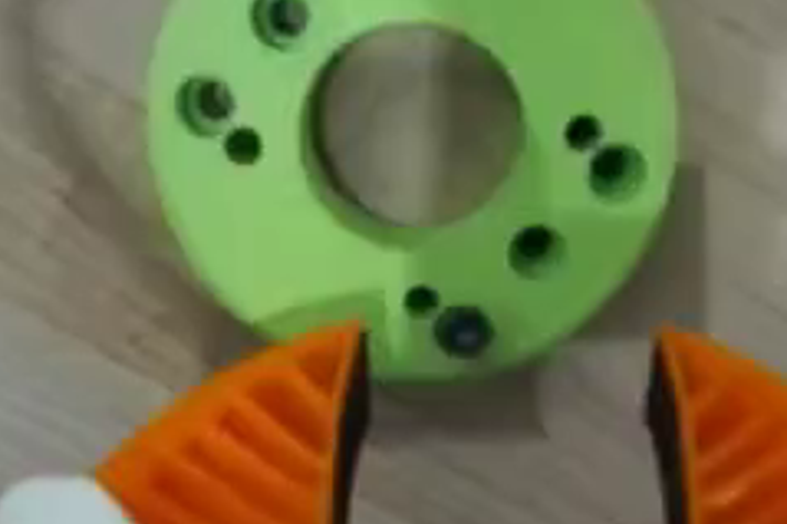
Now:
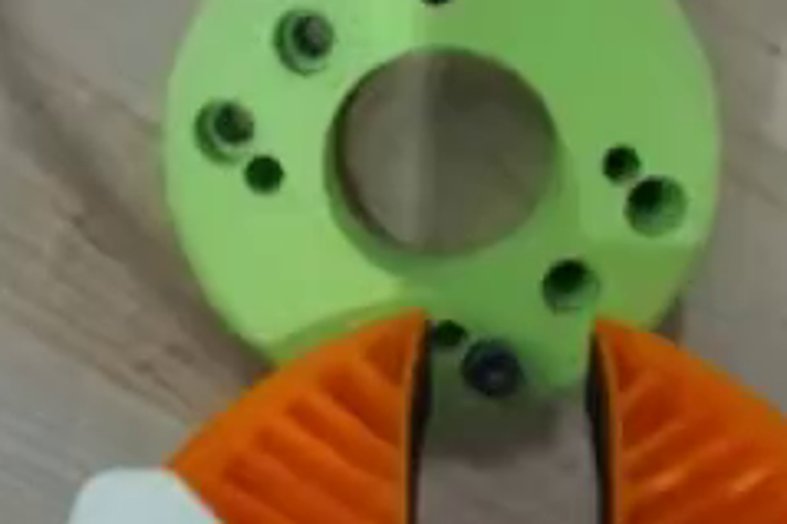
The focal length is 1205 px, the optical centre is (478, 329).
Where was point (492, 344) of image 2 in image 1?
[461, 309]
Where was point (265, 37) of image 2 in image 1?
[241, 14]
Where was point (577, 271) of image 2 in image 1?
[544, 238]
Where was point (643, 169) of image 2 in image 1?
[604, 138]
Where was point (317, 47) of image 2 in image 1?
[292, 23]
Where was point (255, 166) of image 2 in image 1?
[234, 138]
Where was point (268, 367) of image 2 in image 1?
[249, 335]
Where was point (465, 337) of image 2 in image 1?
[437, 303]
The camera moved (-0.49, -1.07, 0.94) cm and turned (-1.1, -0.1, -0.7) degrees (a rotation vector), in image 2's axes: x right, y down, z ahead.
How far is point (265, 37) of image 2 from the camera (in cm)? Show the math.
Match in image 1: (241, 14)
Lens distortion: small
Corrected for the turn = (241, 14) rotated by (1.1, 0.1, 0.7) degrees = (246, -14)
Shift in y = -14 − 37 = -51 px
Pixels from centre = -14 − 329 = -343 px
Depth = (focal length × move down − pixels from centre × move ahead) / shift = (1205 × (-1.07) − (-343) × 0.94) / (-51) = (-1289.35 − (-322.42)) / (-51) = -966.93 / (-51) = 19.0 cm
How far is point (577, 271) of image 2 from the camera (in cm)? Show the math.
Match in image 1: (544, 238)
Lens distortion: small
Corrected for the turn = (544, 238) rotated by (1.1, 0.1, 0.7) degrees = (547, 216)
Shift in y = 216 − 271 = -55 px
Pixels from centre = 216 − 329 = -113 px
Depth = (focal length × move down − pixels from centre × move ahead) / shift = (1205 × (-1.07) − (-113) × 0.94) / (-55) = (-1289.35 − (-106.22)) / (-55) = -1183.13 / (-55) = 21.5 cm
